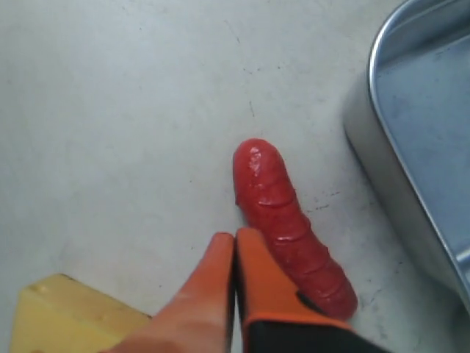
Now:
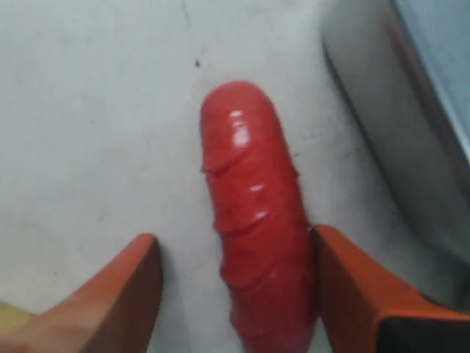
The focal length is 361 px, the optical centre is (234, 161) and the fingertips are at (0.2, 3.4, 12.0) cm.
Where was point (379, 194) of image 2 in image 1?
[388, 237]
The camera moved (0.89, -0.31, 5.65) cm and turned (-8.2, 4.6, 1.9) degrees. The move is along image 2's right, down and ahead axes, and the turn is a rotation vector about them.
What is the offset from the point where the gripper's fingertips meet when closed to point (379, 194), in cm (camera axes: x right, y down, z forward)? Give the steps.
Same point in image 1: (388, 237)
Lens distortion: small
Corrected for the turn = (388, 237) rotated by (8.2, -4.6, -1.9) degrees = (354, 178)
Disparity in x = 354 - 379 = -25 px
Pixels from centre = 354 - 234 = 120 px
Depth = (focal length * move right - pixels from centre * move ahead) / disparity = (361 * 0.89 - 120 * 5.65) / (-25) = (321.29 - 678) / (-25) = -356.71 / (-25) = 14.3 cm
Right of the camera = (x - centre x) * depth / focal length = (379 - 234) * 14.3 / 361 = 5.7 cm
Down from the camera = (y - centre y) * depth / focal length = (194 - 161) * 14.3 / 361 = 1.3 cm
From the fingertips = (right, down, depth) - fingertips = (5.7, 1.3, 14.3) - (0.2, 3.4, 12.0) = (5.5, -2.1, 2.3) cm
Between the fingers? no
